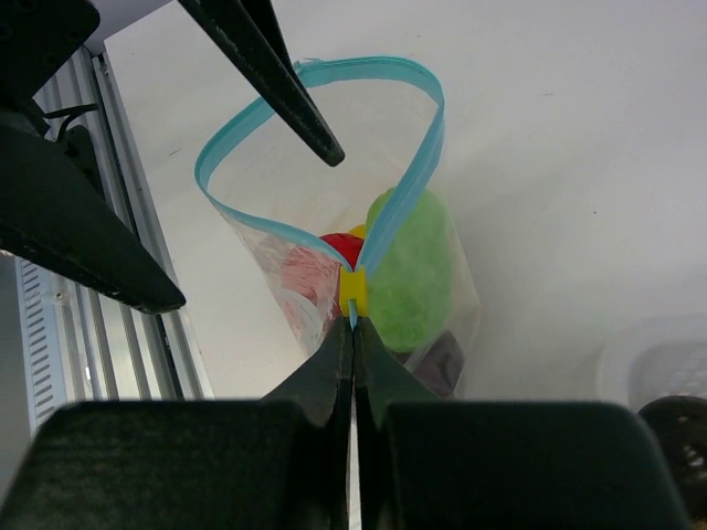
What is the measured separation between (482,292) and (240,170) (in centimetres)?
27.5

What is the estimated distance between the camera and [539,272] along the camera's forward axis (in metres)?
0.336

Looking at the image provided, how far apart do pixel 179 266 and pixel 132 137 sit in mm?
213

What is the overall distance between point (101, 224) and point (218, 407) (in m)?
0.101

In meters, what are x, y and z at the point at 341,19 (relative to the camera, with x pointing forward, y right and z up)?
(0.512, -0.019, 0.299)

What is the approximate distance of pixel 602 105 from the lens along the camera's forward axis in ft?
1.253

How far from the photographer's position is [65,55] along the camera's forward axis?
0.131 m

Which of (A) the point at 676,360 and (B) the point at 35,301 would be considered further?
(B) the point at 35,301

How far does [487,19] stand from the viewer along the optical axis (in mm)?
456

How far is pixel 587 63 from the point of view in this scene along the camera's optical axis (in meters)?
0.404

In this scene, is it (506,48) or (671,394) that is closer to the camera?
(671,394)

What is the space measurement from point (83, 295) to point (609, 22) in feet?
1.932

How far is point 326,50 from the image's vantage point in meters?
0.497

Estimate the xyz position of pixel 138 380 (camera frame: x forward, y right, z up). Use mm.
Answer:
(383, -195, -99)

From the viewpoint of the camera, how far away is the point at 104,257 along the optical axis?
10.5 cm

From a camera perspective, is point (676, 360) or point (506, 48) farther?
point (506, 48)

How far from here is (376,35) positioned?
0.486 m

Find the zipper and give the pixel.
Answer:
(331, 70)
